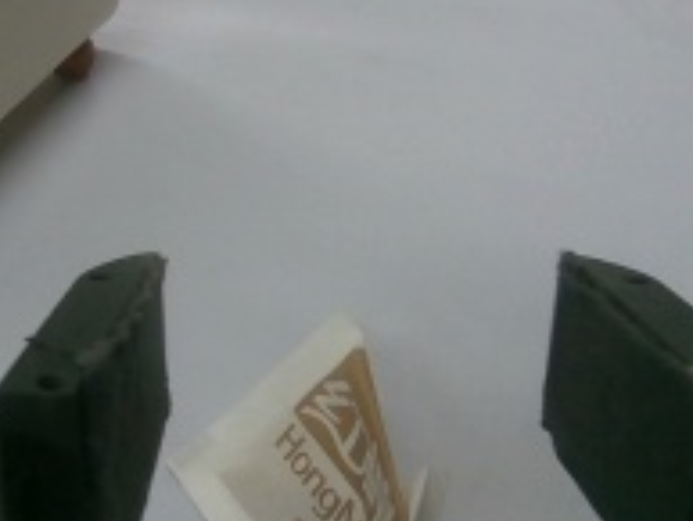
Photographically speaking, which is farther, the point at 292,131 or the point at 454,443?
the point at 292,131

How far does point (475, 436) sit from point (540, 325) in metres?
0.034

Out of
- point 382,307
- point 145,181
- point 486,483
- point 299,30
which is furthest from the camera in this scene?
point 299,30

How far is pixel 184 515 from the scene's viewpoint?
0.157 m

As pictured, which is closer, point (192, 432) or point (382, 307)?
point (192, 432)

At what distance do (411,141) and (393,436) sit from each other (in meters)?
0.094

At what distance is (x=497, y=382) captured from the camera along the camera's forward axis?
17.6 centimetres

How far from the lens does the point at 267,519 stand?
15.2 centimetres

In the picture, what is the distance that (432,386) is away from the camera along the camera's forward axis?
17.5 cm

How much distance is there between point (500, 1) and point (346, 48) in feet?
0.190

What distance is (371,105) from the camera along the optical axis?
0.238 meters

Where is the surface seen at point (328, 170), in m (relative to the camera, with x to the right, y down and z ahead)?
(-0.006, -0.025, 0.220)

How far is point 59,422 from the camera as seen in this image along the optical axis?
2.69 inches

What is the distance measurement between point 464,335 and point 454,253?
2.5 centimetres

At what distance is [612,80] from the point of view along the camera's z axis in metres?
0.242

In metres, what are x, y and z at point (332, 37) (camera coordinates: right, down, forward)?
(-0.005, -0.075, 0.262)

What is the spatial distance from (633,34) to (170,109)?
15.0 centimetres

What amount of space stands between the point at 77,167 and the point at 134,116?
0.086 feet

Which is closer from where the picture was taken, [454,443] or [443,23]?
[454,443]

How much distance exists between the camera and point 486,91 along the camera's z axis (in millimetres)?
241

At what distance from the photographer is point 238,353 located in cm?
18.2

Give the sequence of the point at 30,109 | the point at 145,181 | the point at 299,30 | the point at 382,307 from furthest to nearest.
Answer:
the point at 299,30 > the point at 30,109 > the point at 145,181 > the point at 382,307

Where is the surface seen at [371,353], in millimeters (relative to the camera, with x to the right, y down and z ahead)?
(5, 21, 181)
